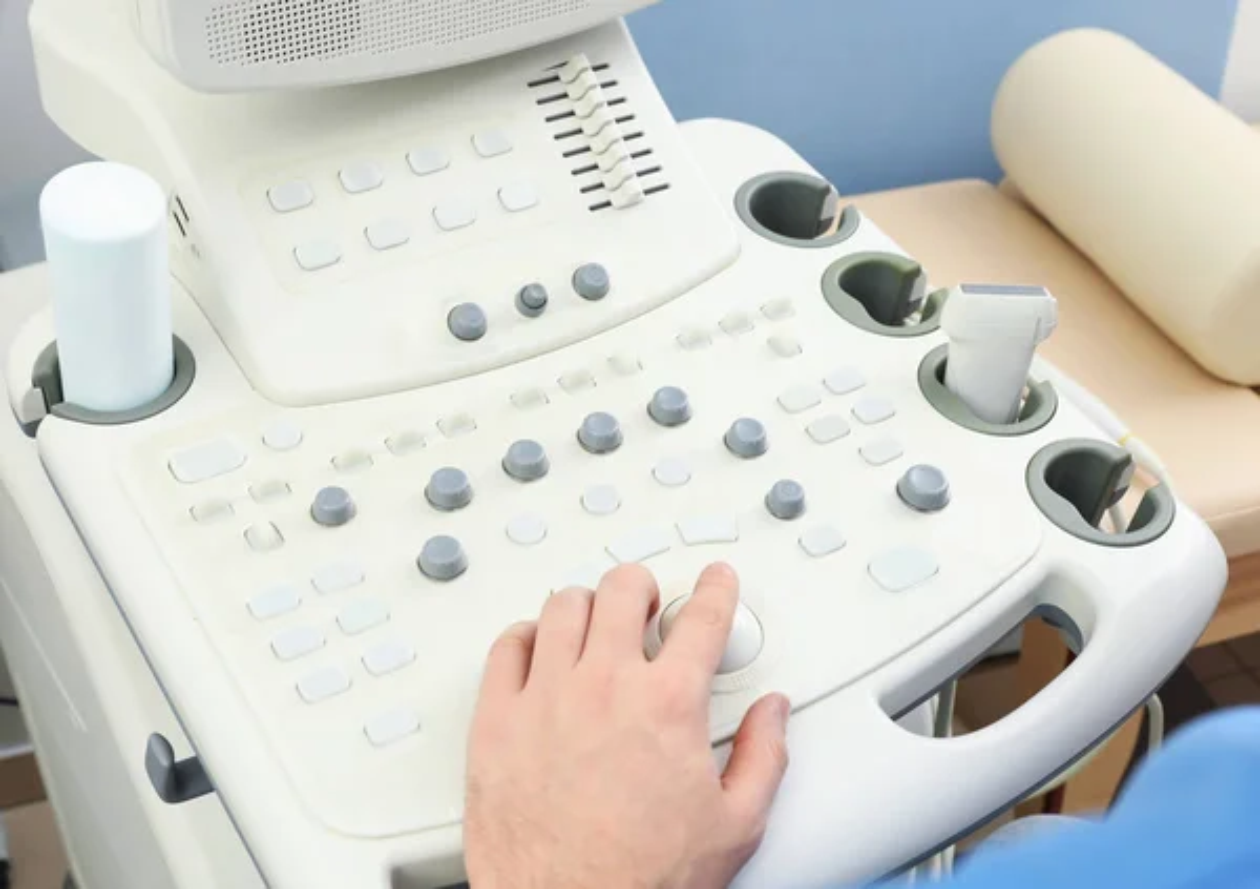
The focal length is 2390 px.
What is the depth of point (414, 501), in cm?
123.8
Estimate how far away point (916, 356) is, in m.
1.350
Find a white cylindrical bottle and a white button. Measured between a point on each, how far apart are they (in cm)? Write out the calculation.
White cylindrical bottle: at (108, 284), depth ≈ 121.9 cm
White button: at (206, 461), depth ≈ 124.4 cm
Offset in the image plane ≈ 10.1 cm
Depth offset = 124.4 − 121.9 = 2.5 cm
Distance = √(offset in the image plane² + depth offset²) = √(10.1² + 2.5²) = 10.4 cm
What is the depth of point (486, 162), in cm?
135.2
